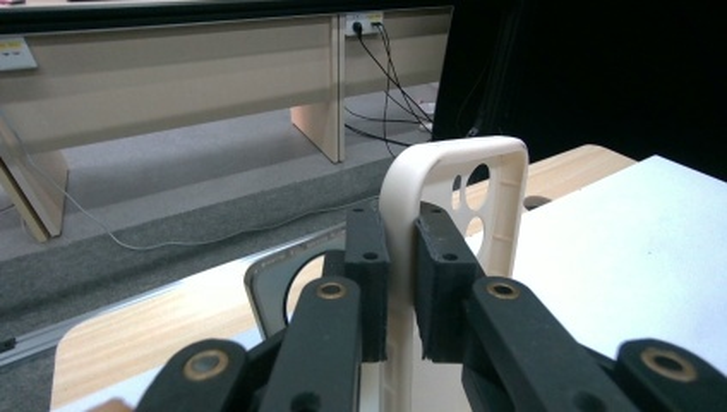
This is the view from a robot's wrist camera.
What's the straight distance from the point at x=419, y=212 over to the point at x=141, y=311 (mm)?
354mm

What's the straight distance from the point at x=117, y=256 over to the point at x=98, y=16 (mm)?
870mm

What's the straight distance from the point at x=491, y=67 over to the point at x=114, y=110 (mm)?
1376mm

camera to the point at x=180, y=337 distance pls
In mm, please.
332mm

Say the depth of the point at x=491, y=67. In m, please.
1.407m

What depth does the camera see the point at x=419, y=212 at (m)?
0.103m

